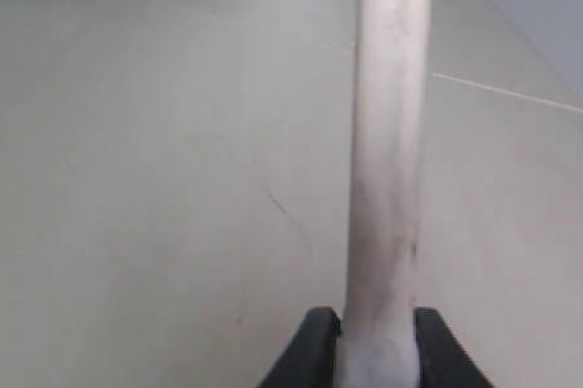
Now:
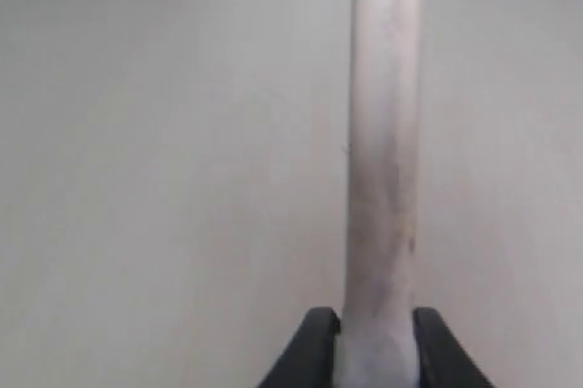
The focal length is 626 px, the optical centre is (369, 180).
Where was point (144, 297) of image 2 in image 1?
[67, 321]
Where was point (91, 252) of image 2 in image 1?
[19, 268]
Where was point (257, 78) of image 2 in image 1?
[215, 129]
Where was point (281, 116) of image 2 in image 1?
[234, 169]
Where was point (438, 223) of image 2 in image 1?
hidden
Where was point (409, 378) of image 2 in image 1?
moved
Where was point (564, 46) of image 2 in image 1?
[505, 152]
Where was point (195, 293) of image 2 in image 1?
[120, 325]
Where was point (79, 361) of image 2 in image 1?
out of view
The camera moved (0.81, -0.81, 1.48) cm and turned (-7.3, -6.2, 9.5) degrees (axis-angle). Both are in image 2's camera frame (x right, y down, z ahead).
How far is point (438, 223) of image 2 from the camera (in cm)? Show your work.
Match in image 1: hidden, so can't triangulate
Depth ≈ 33.9 cm
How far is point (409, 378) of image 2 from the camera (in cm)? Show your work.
Match in image 1: it moved, so can't triangulate
Depth ≈ 9.4 cm
